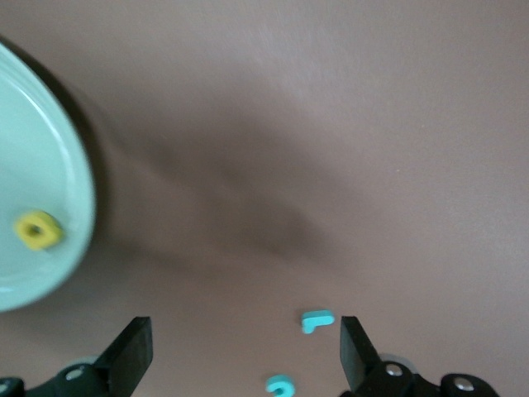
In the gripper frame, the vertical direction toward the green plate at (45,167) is up.
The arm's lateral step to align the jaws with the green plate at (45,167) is 138 mm left.
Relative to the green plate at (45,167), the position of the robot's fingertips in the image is lower.
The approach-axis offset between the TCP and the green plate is 55 mm.
